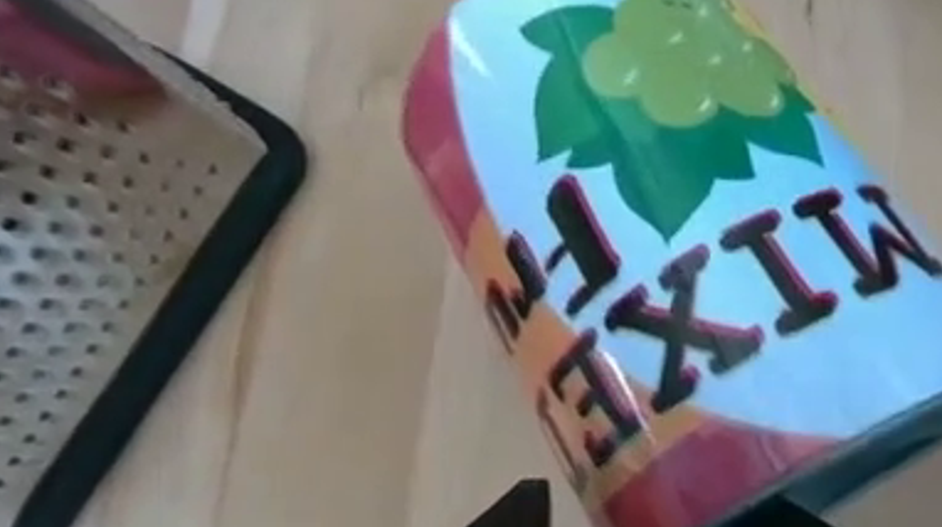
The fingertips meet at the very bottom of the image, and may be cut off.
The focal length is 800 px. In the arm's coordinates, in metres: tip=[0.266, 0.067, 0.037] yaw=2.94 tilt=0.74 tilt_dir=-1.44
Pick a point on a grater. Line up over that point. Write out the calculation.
Grater: pixel (28, 190)
Where the gripper would land: (632, 509)
Gap right in the picture ≈ -0.113 m
Gap up in the picture ≈ 0.065 m
Picture right, in the arm's axes = (cos(yaw), sin(yaw)) = (cos(2.94), sin(2.94)) = (-0.980, 0.200)
Picture up, in the arm's axes = (-sin(yaw), cos(yaw)) = (-0.200, -0.980)
Move = gap right * picture right + gap up * picture up = -0.113 * (-0.980, 0.200) + 0.065 * (-0.200, -0.980) = (0.098, -0.086) m
New position = tip + move = (0.266, 0.067) + (0.098, -0.086) = (0.364, -0.019) m
Length of the move = sqrt(0.098^2 + (-0.086)^2) = 0.130 m
Already lined up (within 0.02 m)? 0.130 >= 0.02, so no
